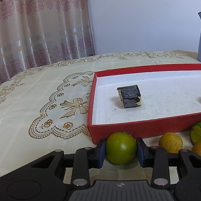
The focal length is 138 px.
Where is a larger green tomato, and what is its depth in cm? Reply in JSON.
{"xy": [121, 148], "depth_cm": 12.7}
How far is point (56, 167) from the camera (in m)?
0.070
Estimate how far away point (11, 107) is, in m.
0.278
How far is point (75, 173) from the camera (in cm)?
6.6
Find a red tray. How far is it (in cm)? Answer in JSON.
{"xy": [168, 123], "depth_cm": 16.0}
